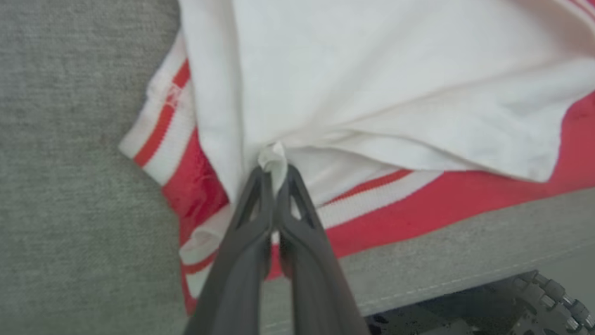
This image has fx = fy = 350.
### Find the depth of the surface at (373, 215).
It's about 132 mm away.

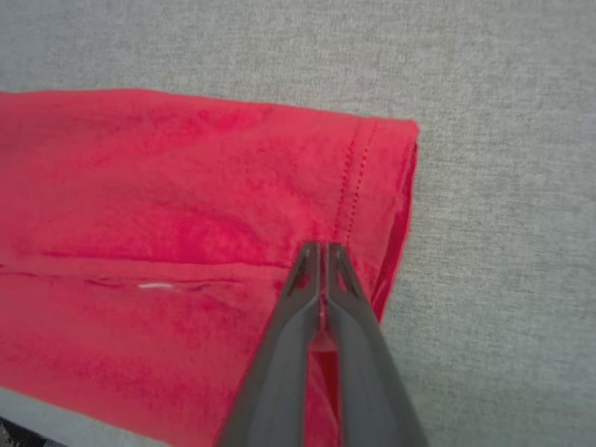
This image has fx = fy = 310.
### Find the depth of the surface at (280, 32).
It's about 129 mm away.

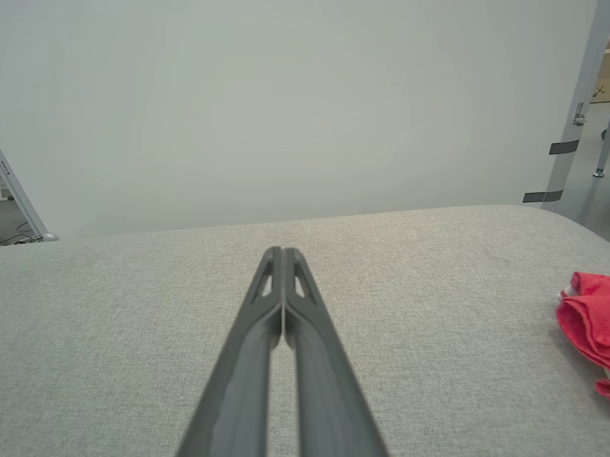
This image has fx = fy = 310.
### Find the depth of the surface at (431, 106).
It's about 556 mm away.

